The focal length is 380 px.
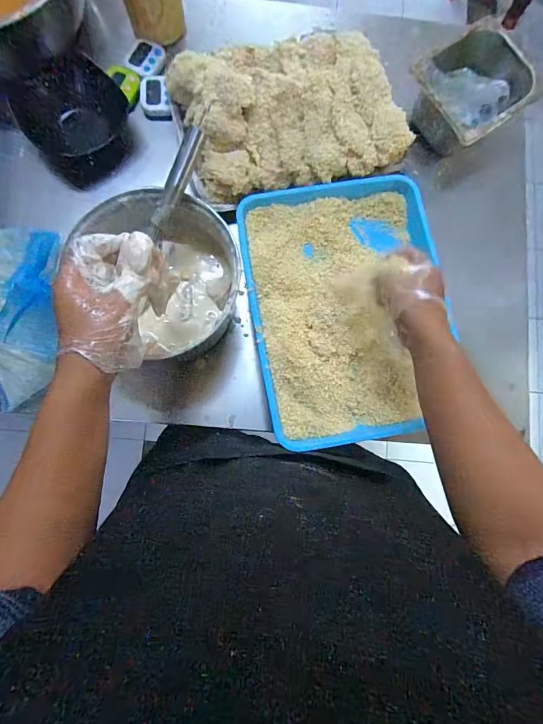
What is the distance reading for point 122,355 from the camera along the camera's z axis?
0.36m

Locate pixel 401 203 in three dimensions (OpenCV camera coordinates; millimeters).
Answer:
(220, -269, 645)

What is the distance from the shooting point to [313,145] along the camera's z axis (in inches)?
23.20

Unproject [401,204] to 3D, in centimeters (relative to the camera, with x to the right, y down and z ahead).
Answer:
(22.0, -26.7, 64.5)

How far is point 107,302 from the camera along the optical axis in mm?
345

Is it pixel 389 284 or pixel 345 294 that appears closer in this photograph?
pixel 389 284

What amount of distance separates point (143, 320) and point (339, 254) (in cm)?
32.9

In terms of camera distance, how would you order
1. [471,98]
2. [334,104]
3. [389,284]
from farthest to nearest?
[471,98]
[334,104]
[389,284]

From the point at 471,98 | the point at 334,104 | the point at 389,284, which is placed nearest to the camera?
the point at 389,284

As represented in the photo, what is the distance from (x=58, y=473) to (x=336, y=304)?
0.43 meters

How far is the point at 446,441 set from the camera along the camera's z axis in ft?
1.38

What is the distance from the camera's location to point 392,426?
1.834 ft

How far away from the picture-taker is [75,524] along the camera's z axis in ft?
1.14

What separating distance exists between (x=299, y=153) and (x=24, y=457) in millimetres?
547

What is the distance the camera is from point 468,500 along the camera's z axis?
0.39 meters

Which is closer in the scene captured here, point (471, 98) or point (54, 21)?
point (54, 21)

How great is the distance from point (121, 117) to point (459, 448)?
2.428 ft

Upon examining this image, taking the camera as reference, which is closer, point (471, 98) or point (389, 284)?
point (389, 284)

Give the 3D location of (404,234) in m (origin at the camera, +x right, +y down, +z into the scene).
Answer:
(0.226, -0.216, 0.644)

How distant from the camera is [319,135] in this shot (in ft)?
1.92

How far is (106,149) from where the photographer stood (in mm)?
684

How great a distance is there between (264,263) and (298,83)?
269mm

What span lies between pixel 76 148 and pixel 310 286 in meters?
0.49
